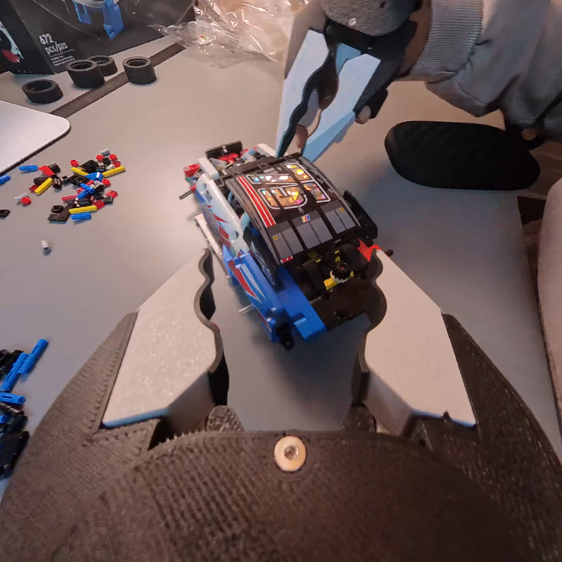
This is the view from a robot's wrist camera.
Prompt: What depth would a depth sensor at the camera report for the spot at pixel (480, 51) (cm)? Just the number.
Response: 24.1

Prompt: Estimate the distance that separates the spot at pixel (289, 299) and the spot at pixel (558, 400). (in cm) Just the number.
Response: 20.8

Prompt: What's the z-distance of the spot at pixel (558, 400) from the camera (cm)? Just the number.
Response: 18.4

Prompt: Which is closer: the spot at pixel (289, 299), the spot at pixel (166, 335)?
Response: spot at pixel (166, 335)

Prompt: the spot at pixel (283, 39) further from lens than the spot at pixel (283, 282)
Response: Yes.

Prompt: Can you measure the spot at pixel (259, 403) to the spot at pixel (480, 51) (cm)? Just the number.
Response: 37.5

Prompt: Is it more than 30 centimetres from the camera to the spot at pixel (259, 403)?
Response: No.

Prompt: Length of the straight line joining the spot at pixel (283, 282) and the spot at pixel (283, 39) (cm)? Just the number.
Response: 53.0

